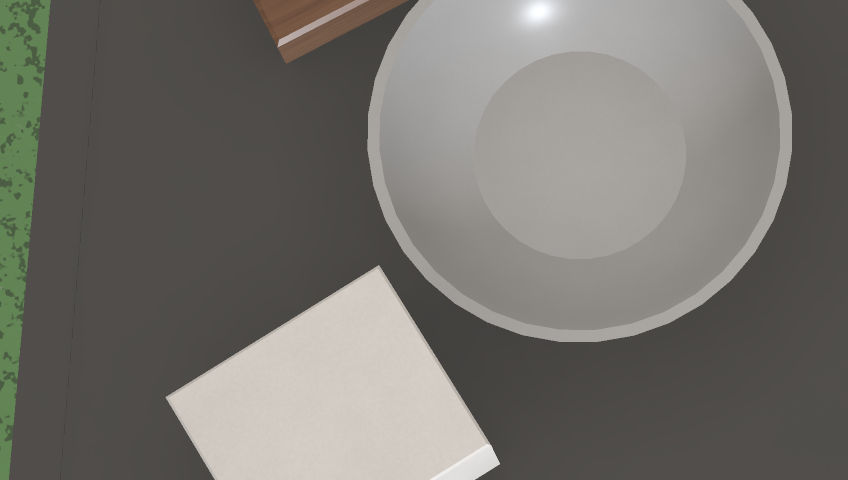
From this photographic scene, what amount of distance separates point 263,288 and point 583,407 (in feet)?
0.292

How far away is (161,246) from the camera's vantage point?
2.173ft

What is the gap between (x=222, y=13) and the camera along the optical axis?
672 millimetres

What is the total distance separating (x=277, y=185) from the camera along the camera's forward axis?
0.663 metres

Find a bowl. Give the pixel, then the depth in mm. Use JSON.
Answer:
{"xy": [579, 156], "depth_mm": 655}

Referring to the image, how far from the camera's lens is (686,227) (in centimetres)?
64.5

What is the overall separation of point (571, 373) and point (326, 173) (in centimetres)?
8.3

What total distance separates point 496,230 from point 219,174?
0.247ft

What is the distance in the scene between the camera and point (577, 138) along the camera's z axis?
65.5 cm

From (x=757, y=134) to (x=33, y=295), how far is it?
193 millimetres

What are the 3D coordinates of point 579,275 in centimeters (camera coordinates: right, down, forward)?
(4.0, 0.9, 64.6)

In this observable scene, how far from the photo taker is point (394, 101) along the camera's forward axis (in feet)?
2.091

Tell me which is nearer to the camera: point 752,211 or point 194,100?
point 752,211

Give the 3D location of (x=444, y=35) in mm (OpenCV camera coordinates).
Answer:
(5, -52, 645)

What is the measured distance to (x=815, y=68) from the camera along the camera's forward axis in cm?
65.8

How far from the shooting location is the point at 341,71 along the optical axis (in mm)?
667
